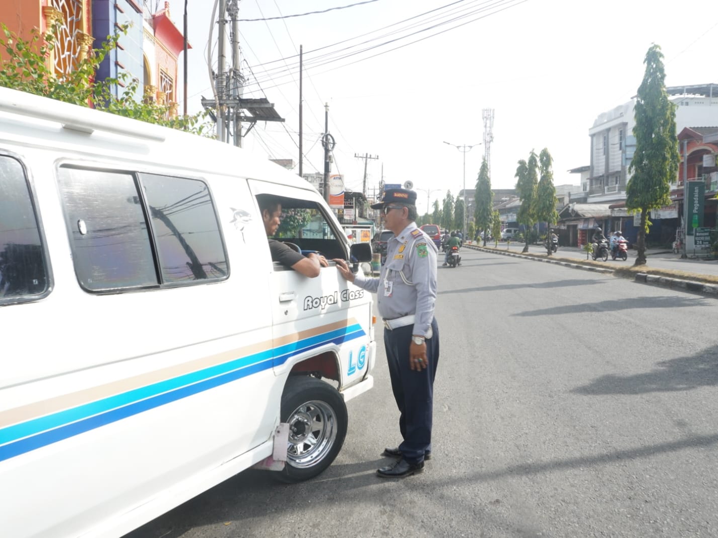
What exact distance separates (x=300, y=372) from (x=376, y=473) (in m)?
0.84

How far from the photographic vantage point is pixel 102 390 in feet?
6.86

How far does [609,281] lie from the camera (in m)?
17.0

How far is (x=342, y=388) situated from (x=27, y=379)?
91.5 inches

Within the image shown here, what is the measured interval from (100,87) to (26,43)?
113cm

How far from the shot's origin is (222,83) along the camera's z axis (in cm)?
1440

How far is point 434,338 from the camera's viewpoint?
3.67 metres

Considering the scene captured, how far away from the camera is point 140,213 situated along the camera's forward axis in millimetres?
2432

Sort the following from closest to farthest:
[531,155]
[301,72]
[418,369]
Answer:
[418,369] < [301,72] < [531,155]

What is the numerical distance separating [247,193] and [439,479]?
220 cm

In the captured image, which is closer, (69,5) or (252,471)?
(252,471)

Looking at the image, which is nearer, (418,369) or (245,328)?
(245,328)

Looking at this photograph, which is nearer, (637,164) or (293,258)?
(293,258)

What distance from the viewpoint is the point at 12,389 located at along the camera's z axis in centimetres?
179

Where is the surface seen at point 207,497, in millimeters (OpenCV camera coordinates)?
(-936, 1410, 3350)

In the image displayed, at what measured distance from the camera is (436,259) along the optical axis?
11.1 feet

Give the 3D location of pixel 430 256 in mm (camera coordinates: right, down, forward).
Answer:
(463, -78, 3561)

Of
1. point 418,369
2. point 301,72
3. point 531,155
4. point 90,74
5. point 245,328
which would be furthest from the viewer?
point 531,155

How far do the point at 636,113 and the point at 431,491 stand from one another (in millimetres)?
21046

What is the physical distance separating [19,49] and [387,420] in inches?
217

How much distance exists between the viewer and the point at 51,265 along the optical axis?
1.99 m

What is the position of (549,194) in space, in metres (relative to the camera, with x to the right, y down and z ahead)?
(11.41, -4.46, 33.00)

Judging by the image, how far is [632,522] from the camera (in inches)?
119
